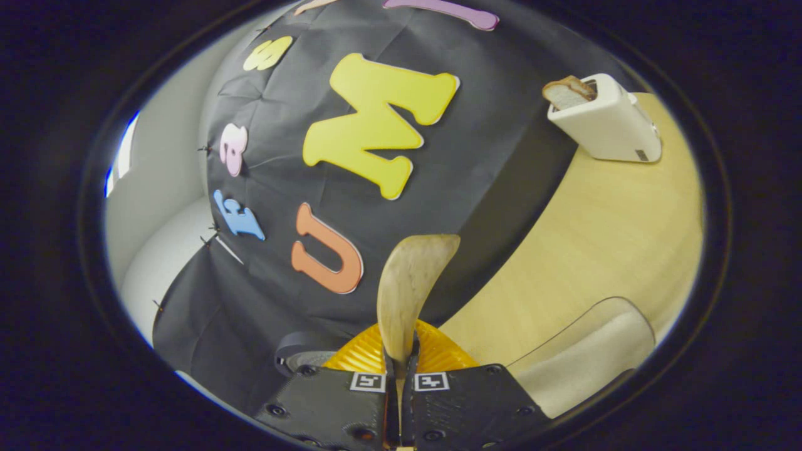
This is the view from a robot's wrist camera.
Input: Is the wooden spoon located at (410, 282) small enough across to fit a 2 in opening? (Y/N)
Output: Y
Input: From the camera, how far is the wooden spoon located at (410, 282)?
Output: The wooden spoon located at (410, 282) has a depth from the camera of 9.2 cm.
